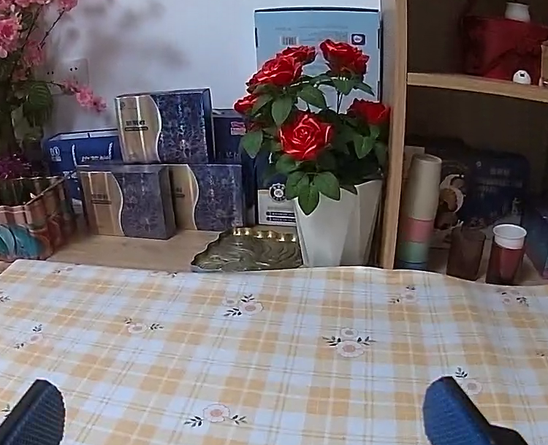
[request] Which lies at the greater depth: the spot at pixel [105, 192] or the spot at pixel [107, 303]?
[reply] the spot at pixel [105, 192]
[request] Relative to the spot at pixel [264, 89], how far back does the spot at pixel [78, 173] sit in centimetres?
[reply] 29.9 cm
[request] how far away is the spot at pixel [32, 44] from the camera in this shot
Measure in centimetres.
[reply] 96.2 cm
